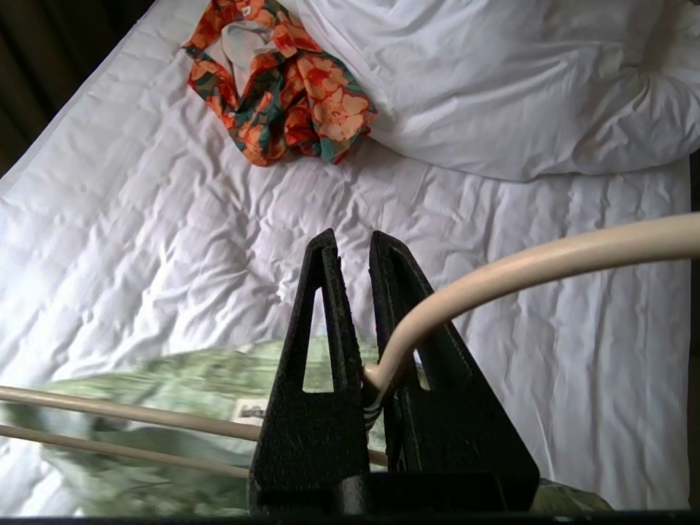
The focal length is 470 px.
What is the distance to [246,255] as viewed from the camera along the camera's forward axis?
75.9 centimetres

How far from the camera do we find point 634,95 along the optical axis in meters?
0.825

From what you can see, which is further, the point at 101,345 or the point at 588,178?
the point at 588,178

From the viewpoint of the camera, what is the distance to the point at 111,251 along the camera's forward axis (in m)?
0.728

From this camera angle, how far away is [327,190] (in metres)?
0.835

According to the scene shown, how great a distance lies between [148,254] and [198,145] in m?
0.236

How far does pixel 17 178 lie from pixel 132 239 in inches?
9.92

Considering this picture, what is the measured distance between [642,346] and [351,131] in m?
0.572

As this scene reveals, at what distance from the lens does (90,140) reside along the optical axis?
2.699 ft

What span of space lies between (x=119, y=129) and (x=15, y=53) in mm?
827

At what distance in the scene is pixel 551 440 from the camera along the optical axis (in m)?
0.658

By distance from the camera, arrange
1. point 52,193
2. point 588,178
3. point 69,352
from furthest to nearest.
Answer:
point 588,178, point 52,193, point 69,352

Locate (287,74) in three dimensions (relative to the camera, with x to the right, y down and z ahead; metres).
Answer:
(-0.109, -0.324, 0.799)

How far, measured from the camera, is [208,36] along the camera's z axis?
0.927m

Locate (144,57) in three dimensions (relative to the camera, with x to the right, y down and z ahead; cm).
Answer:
(-42.2, -42.1, 93.0)

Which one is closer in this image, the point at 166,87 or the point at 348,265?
the point at 348,265

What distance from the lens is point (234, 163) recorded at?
0.839 m

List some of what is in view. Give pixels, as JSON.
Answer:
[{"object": "hanger", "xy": [580, 252]}]
